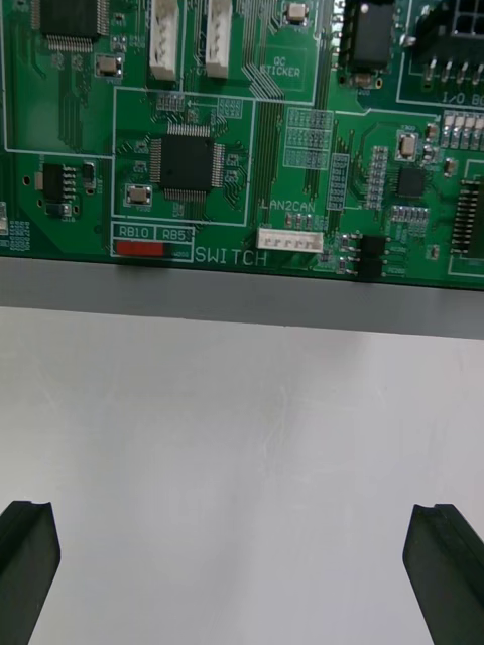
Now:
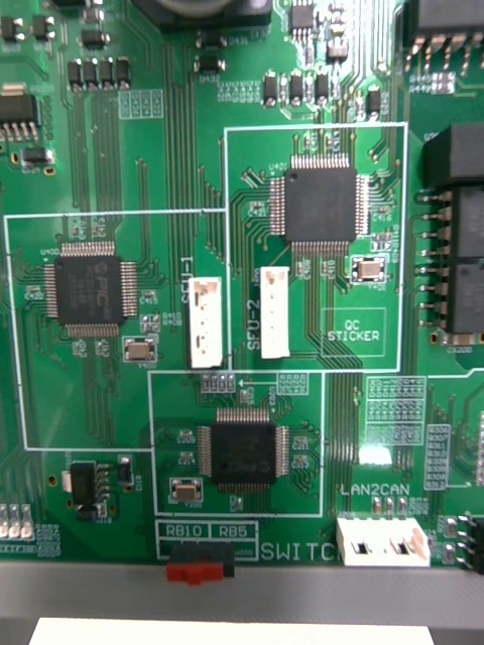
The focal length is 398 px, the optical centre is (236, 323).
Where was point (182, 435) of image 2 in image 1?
[138, 146]
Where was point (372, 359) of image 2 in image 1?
[293, 92]
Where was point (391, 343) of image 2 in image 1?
[309, 80]
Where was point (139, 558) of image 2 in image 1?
[95, 256]
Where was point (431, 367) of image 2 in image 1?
[338, 104]
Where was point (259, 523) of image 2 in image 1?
[195, 228]
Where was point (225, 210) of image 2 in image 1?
out of view
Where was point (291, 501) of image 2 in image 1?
[222, 211]
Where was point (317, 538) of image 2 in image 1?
[240, 245]
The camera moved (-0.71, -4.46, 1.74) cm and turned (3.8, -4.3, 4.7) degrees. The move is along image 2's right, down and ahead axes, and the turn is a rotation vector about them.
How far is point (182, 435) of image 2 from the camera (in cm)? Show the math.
Same point in image 1: (138, 146)
Lens distortion: small
Without the rotation = (138, 146) rotated by (-3.8, 4.3, -4.7) degrees = (159, 186)
Parallax in y = 186 − 435 = -249 px
Pixels from centre = 186 − 323 = -137 px
Depth = (focal length × move down − pixels from centre × move ahead) ÷ parallax = (398 × (-4.46) − (-137) × 1.74) ÷ (-249) = (-1775.08 − (-238.38)) ÷ (-249) = -1536.7 ÷ (-249) = 6.2 cm
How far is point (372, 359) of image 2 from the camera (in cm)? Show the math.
Same point in image 1: (293, 92)
Lens distortion: small
Without the rotation = (293, 92) rotated by (-3.8, 4.3, -4.7) degrees = (304, 119)
Parallax in y = 119 − 359 = -240 px
Pixels from centre = 119 − 323 = -204 px
Depth = (focal length × move down − pixels from centre × move ahead) ÷ parallax = (398 × (-4.46) − (-204) × 1.74) ÷ (-240) = (-1775.08 − (-354.96)) ÷ (-240) = -1420.12 ÷ (-240) = 5.9 cm
